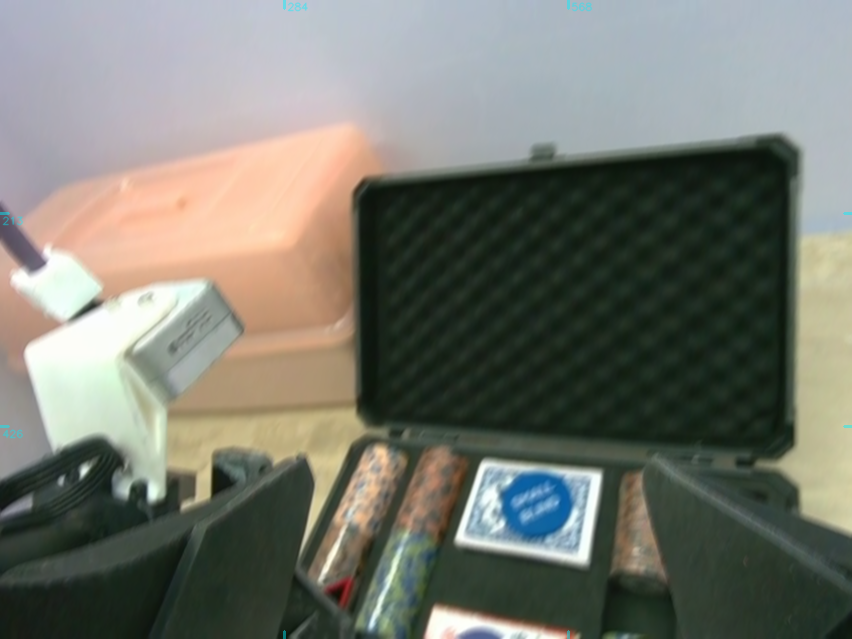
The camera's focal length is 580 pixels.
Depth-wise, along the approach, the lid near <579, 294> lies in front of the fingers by 254 mm.
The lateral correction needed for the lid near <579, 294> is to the right.
